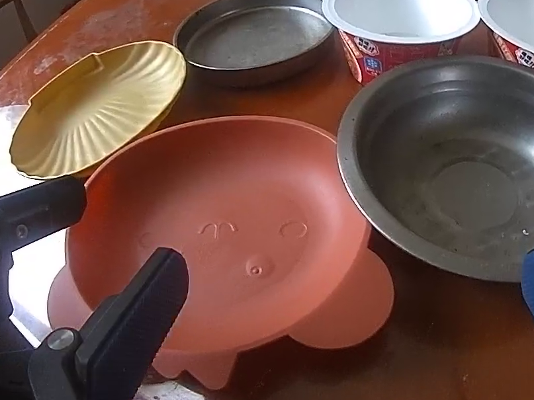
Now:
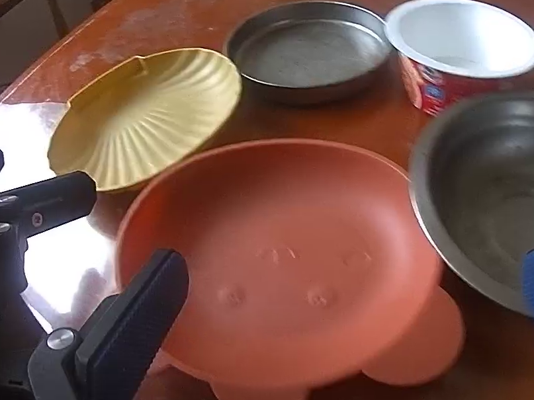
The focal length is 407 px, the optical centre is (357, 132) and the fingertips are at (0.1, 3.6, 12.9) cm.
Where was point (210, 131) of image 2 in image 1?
[155, 117]
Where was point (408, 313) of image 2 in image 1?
[337, 276]
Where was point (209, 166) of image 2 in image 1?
[150, 148]
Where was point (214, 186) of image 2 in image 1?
[156, 168]
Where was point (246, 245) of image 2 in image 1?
[188, 222]
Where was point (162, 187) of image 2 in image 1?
[107, 172]
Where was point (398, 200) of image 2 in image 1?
[330, 167]
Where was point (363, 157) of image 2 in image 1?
[298, 129]
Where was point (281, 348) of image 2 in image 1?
[218, 317]
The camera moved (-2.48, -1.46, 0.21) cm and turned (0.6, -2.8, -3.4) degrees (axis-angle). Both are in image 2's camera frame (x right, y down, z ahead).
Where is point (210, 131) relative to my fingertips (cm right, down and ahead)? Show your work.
Match in image 1: (155, 117)
Lens distortion: too large to triangulate
Depth ≈ 25.6 cm
Right of the camera ≈ -9.7 cm
Down from the camera ≈ 0.0 cm
Offset = (right, down, depth) - fingertips = (-9.7, 0.0, 25.6) - (0.1, 3.6, 12.9) = (-9.8, -3.6, 12.7) cm
Between the fingers? no
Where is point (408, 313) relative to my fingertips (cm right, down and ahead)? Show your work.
Match in image 1: (337, 276)
Lens distortion: too large to triangulate
Depth ≈ 15.2 cm
Right of the camera ≈ 2.1 cm
Down from the camera ≈ 7.3 cm
Offset = (right, down, depth) - fingertips = (2.1, 7.3, 15.2) - (0.1, 3.6, 12.9) = (2.0, 3.7, 2.3) cm
Between the fingers? no
